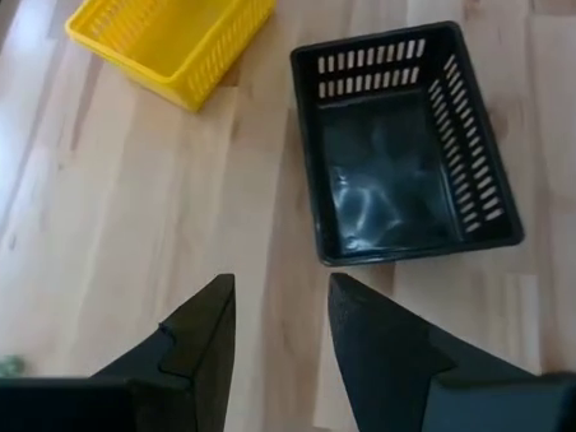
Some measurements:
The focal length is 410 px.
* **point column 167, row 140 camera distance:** 34 centimeters
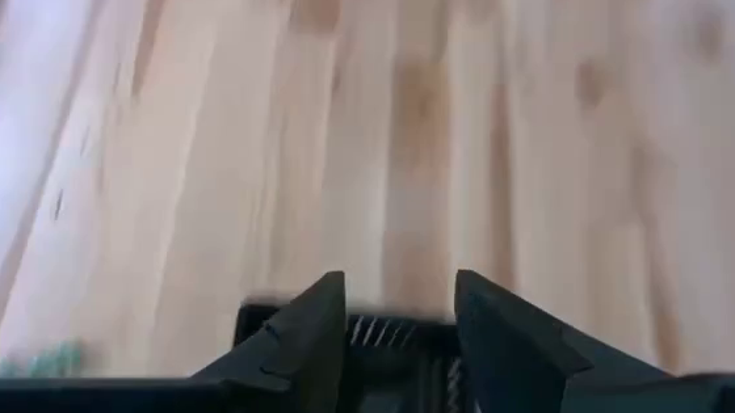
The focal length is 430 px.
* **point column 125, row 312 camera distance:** 26 centimeters
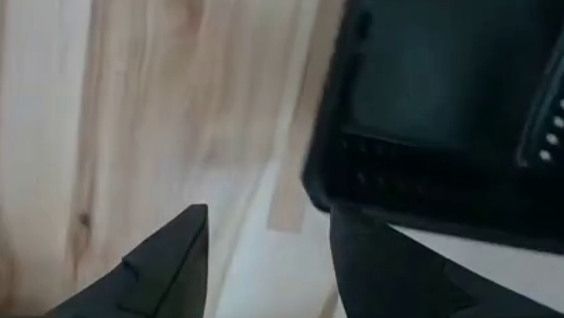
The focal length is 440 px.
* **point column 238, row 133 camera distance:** 19 centimeters
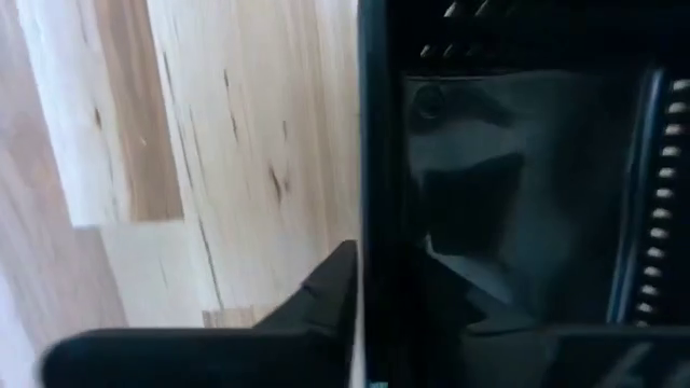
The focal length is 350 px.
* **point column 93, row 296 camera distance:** 14 centimeters
